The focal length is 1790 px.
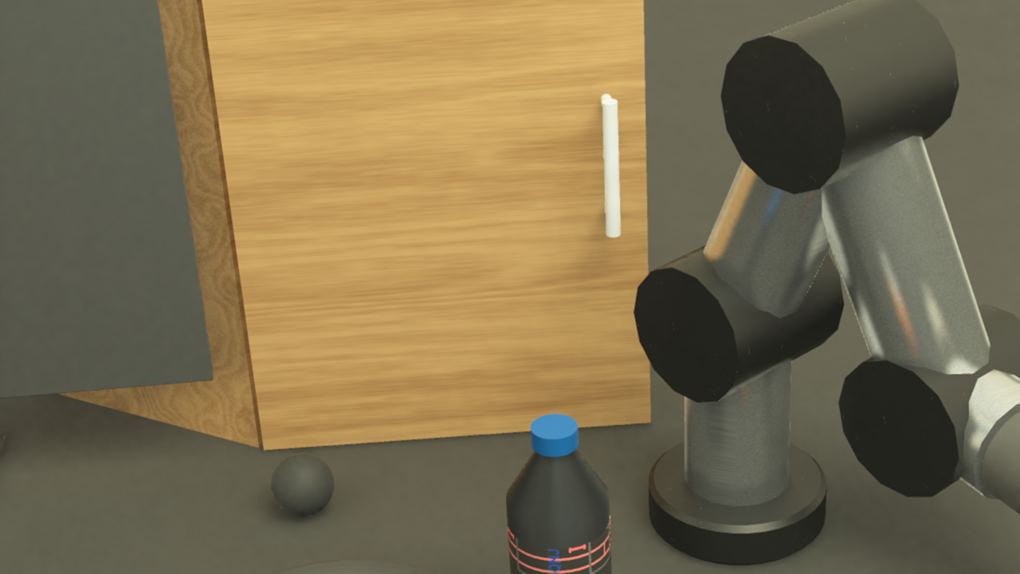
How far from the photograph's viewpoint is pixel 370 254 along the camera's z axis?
1370 millimetres

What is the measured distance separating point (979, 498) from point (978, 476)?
7.52 inches

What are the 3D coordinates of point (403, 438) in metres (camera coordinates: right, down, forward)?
(-0.086, 0.123, 1.449)

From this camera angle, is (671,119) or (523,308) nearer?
(523,308)

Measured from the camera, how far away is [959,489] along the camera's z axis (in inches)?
53.31

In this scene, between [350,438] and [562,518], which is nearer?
[562,518]

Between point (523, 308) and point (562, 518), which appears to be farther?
point (523, 308)

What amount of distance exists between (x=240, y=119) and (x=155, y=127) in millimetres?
62

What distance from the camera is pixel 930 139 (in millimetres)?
1932

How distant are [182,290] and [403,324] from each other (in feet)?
0.56

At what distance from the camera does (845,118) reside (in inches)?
41.19

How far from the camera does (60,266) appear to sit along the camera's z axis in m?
1.34

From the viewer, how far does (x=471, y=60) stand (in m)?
1.30

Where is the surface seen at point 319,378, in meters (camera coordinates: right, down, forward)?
(-0.151, 0.072, 1.418)

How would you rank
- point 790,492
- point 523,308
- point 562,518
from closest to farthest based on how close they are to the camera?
1. point 562,518
2. point 790,492
3. point 523,308

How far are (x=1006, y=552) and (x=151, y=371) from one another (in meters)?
0.66

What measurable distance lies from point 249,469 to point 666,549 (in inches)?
13.70

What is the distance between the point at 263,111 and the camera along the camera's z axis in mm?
1311

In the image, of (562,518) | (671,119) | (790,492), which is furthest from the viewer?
(671,119)

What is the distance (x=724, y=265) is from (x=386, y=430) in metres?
0.37

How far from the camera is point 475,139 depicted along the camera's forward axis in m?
1.33

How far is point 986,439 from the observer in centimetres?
114.8

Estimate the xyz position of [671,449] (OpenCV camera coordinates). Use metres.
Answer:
(0.123, 0.123, 1.359)
